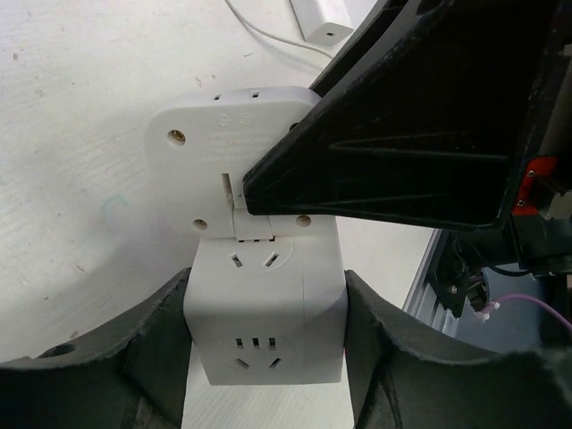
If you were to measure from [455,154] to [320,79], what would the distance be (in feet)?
0.163

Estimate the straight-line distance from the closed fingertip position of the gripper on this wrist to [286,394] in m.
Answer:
0.118

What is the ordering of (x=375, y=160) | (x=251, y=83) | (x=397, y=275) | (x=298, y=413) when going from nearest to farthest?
(x=375, y=160) < (x=298, y=413) < (x=251, y=83) < (x=397, y=275)

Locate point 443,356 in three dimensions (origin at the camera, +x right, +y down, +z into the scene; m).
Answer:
(0.027, 0.025, 0.062)

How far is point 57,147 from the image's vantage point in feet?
0.549

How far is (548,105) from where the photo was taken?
81mm

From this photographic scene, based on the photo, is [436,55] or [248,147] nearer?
[436,55]

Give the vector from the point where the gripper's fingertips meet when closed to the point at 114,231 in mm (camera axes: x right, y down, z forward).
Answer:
(-82, -17, 28)

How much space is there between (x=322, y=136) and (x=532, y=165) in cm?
5.8

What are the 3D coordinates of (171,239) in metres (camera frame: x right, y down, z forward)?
(-0.068, 0.013, 0.196)

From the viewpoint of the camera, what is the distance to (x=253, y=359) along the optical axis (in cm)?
13.3

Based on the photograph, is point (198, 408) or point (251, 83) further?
point (251, 83)

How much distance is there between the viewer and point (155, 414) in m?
0.087

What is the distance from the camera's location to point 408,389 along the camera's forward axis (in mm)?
60

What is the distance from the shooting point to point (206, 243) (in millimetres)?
136

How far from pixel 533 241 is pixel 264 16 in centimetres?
35.1

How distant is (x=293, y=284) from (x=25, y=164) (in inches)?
5.31

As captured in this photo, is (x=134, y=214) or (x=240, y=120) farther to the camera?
(x=134, y=214)

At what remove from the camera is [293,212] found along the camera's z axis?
0.398 ft

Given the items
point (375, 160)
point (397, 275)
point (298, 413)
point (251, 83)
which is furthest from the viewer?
point (397, 275)

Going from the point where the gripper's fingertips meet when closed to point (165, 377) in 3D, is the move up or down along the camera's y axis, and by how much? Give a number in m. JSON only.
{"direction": "down", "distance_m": 0.020}

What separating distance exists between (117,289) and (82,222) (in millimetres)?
37

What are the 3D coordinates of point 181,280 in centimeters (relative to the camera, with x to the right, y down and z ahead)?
(-4.1, 2.3, 13.0)

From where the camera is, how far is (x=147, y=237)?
0.612 ft

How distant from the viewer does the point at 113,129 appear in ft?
0.617

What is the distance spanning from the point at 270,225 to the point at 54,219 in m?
0.105

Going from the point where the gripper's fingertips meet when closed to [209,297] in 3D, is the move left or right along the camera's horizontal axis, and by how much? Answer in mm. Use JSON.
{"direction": "left", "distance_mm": 20}
